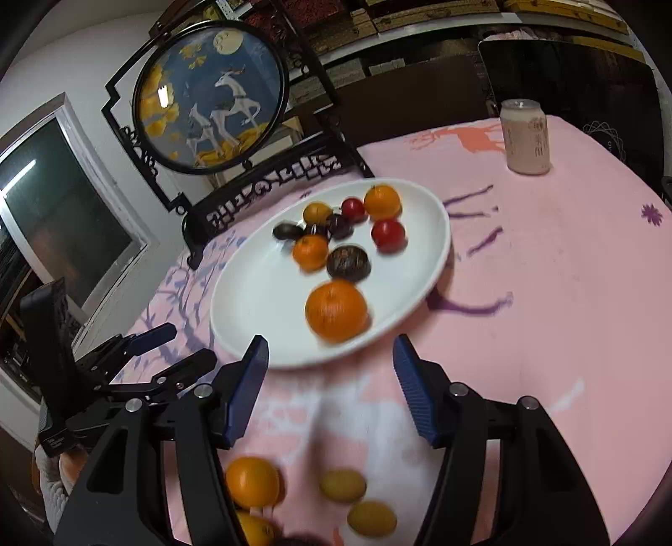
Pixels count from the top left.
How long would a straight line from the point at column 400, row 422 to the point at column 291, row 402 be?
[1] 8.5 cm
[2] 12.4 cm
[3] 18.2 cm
1
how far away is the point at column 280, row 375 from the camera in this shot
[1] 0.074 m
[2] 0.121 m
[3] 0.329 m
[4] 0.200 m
4
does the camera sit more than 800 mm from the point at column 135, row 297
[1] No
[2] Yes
2
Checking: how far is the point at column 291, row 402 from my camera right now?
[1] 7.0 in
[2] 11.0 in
1
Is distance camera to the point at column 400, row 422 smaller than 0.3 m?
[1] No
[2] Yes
2
